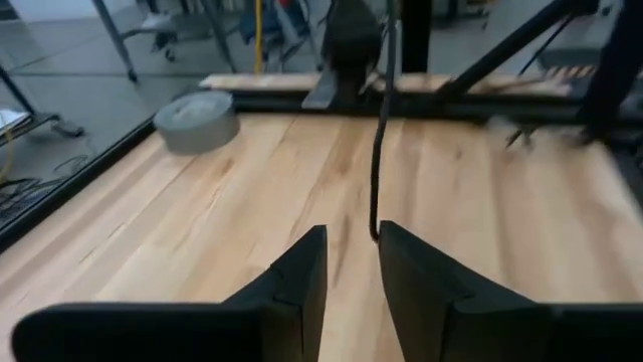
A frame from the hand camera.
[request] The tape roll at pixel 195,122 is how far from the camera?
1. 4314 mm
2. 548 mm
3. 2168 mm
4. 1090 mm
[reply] 2
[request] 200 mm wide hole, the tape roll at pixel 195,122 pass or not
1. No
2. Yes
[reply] 2
